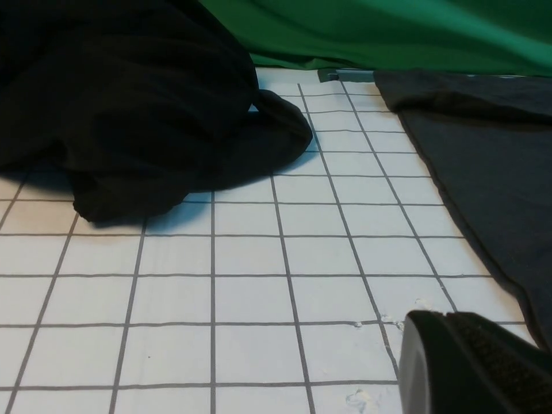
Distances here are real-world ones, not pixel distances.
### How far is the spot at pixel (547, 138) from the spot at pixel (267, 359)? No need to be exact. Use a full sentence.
Measured point to point, the spot at pixel (547, 138) and the spot at pixel (267, 359) are 0.33 m apart.

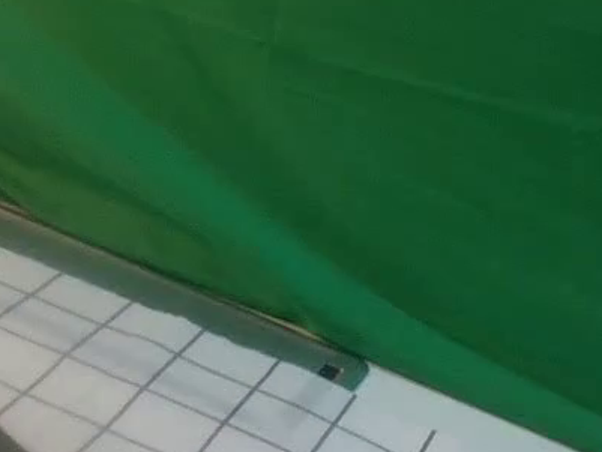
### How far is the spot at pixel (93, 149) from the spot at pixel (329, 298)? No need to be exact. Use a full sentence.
Measured point to point, the spot at pixel (93, 149) and the spot at pixel (329, 298) are 0.17 m apart.

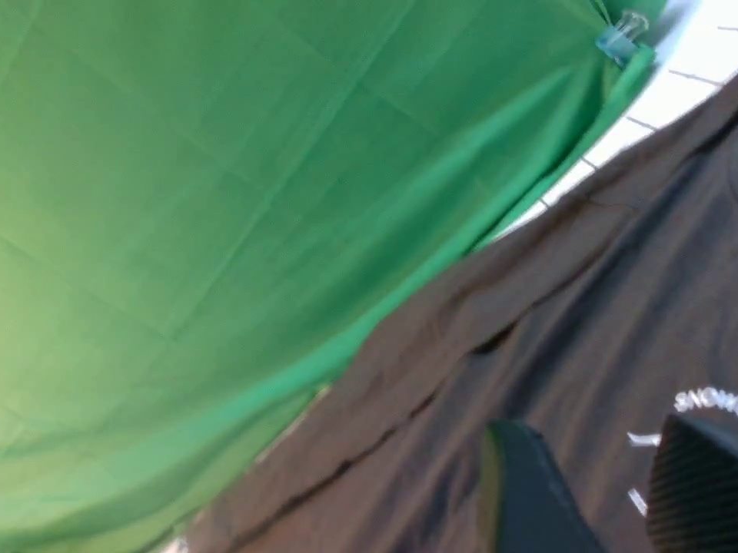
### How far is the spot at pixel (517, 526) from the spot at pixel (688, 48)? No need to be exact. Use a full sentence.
Measured point to point, the spot at pixel (517, 526) and the spot at pixel (688, 48) are 0.63 m apart.

